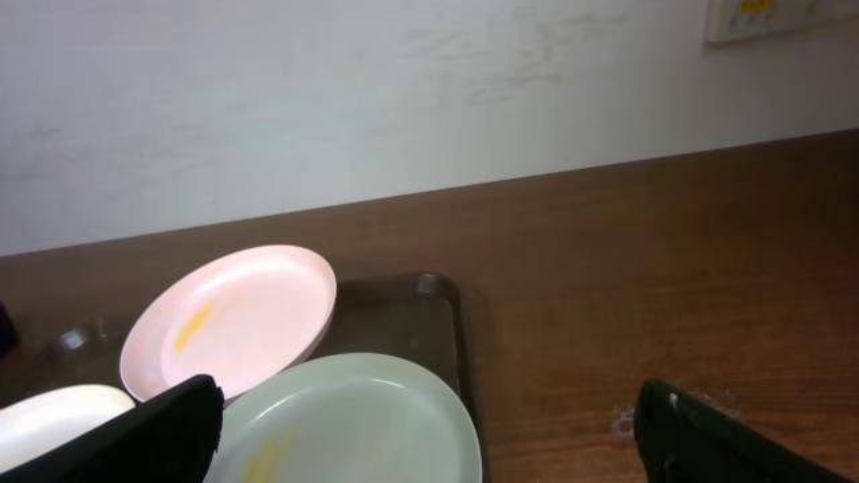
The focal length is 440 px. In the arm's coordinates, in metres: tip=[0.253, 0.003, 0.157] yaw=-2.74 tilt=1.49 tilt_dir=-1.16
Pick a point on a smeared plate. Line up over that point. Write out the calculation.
Smeared plate: at (43, 421)
Going straight down, the gripper lands: below the picture
Error right in the picture ≈ -0.325 m
Error up in the picture ≈ 0.154 m
Picture right, in the arm's axes = (cos(yaw), sin(yaw)) = (cos(-2.74), sin(-2.74)) = (-0.920, -0.391)
Picture up, in the arm's axes = (-sin(yaw), cos(yaw)) = (0.391, -0.920)
Move = error right * picture right + error up * picture up = -0.325 * (-0.920, -0.391) + 0.154 * (0.391, -0.920) = (0.359, -0.015) m
Target = tip + move = (0.253, 0.003) + (0.359, -0.015) = (0.612, -0.012) m
Length of the move = sqrt(0.359^2 + (-0.015)^2) = 0.359 m
Lined up to begin with (within 0.02 m)? 0.359 >= 0.02, so no
